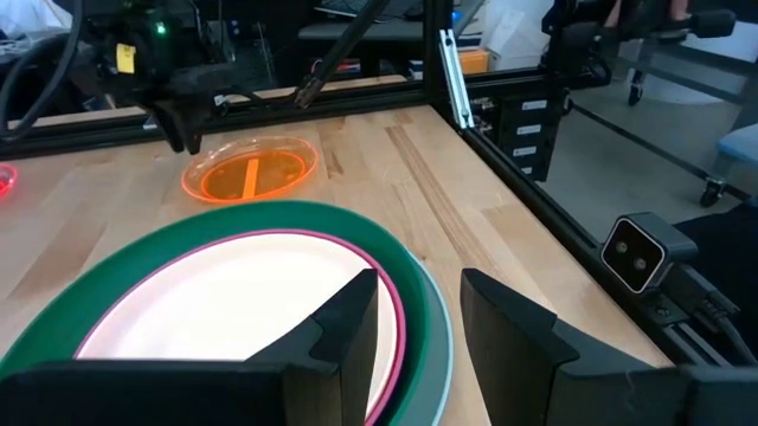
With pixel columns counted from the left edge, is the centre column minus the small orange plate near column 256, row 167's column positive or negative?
positive

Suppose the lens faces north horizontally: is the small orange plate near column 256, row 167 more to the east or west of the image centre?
west

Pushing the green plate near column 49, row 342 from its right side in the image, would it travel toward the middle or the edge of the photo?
the edge

